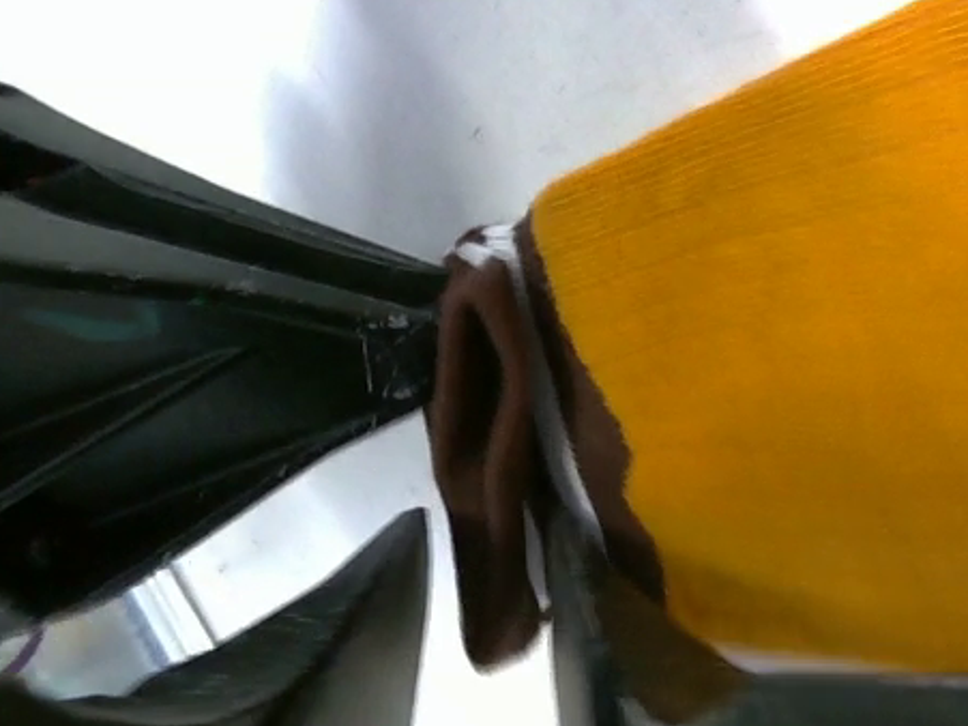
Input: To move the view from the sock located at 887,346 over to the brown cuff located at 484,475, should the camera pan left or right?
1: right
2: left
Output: 2
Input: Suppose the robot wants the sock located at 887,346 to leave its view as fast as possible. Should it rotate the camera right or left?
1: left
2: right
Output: 1
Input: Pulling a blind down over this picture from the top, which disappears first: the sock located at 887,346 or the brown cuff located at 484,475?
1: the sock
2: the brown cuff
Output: 1
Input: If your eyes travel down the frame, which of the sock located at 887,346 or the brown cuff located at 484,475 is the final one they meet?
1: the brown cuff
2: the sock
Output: 1
